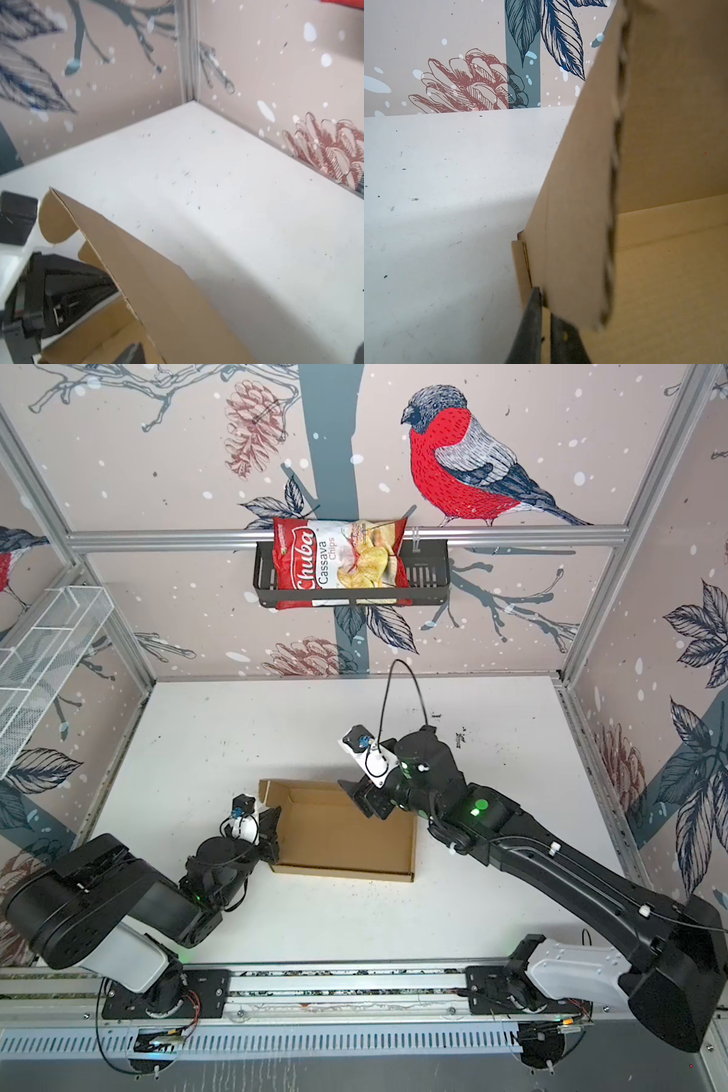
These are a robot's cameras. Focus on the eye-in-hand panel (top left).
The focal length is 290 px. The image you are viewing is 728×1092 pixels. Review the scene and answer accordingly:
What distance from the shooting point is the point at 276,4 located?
57.7 cm

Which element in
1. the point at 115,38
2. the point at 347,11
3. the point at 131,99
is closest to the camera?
the point at 347,11

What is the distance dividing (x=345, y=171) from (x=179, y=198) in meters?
0.37

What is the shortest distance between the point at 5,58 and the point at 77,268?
475mm

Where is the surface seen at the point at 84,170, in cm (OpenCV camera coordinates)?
(-18.8, -2.0, 65.4)

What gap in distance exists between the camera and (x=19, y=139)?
0.72 metres

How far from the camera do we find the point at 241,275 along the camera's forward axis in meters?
0.43

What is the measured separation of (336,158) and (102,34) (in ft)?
1.91

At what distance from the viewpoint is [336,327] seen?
35.4cm

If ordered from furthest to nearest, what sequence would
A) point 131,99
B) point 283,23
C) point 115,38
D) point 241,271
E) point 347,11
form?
point 131,99 > point 115,38 > point 283,23 > point 347,11 > point 241,271

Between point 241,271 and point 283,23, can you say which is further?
point 283,23

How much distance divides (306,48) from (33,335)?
607 mm

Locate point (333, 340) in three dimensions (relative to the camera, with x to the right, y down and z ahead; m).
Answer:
(0.202, 0.201, 0.343)

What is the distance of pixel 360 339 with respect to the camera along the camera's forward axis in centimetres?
33.7

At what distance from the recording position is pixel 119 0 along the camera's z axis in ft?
2.28

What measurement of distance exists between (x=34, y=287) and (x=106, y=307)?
0.10 m

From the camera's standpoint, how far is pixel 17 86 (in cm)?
66.7

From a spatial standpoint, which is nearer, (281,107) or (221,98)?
(281,107)

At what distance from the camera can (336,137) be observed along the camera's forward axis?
0.57 meters

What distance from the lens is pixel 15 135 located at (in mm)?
706

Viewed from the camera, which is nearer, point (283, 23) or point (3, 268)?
point (3, 268)

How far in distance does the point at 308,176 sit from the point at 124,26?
1.740 feet

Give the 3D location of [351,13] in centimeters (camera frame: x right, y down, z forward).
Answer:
(30.0, -28.2, 46.1)
